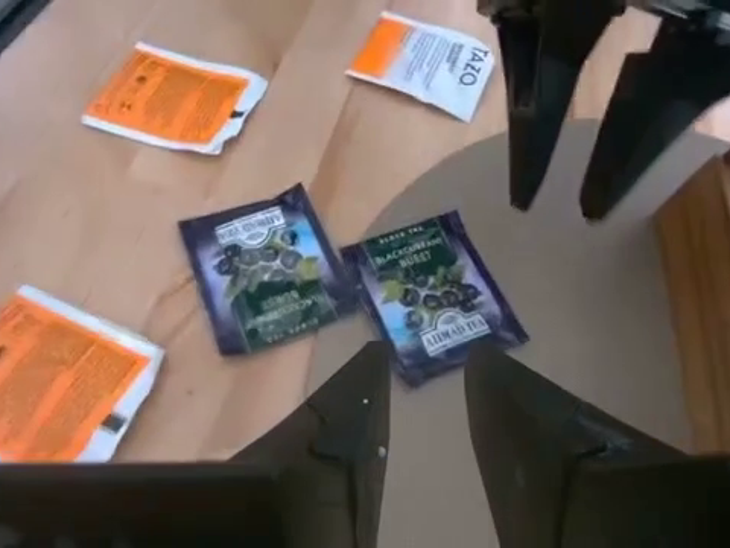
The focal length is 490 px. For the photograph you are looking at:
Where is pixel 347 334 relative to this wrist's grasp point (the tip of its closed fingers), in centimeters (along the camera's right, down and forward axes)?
(-2.3, 0.8, 11.7)

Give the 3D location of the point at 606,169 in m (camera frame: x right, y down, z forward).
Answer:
(0.095, -0.041, 0.188)

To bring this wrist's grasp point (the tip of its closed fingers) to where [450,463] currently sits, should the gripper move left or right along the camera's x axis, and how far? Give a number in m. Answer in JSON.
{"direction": "right", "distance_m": 0.020}

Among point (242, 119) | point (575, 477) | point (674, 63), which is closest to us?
point (575, 477)

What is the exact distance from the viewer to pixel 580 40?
15.1 cm

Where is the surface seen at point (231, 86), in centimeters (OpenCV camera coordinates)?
(-7.6, -10.8, 28.8)

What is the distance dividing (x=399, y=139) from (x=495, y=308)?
11.3 centimetres

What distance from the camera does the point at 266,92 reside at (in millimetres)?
291

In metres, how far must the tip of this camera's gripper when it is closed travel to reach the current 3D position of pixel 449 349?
0.115

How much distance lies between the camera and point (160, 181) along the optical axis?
0.257 meters

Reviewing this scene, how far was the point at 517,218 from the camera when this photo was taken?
261 millimetres

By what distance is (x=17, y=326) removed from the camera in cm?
21.4

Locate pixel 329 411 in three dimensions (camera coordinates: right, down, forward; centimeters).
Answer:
(-0.5, 2.0, 7.1)

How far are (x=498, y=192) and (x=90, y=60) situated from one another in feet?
0.810

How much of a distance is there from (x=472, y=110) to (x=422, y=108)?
0.100 ft

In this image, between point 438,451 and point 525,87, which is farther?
point 438,451

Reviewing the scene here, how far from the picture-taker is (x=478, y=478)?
0.199 metres

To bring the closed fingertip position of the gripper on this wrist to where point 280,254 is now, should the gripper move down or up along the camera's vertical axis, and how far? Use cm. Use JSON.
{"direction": "up", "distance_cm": 2.8}

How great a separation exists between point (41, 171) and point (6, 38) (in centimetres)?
10.4

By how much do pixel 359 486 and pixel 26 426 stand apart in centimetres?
19.0

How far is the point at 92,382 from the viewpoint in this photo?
202 millimetres

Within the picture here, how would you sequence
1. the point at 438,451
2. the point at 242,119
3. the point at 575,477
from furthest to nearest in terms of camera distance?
the point at 242,119 > the point at 438,451 > the point at 575,477

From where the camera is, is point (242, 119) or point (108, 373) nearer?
point (108, 373)

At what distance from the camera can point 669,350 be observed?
0.760ft

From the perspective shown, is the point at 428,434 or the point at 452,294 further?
the point at 452,294

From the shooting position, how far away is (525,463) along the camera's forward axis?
7.3 centimetres

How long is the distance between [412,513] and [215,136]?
0.688ft
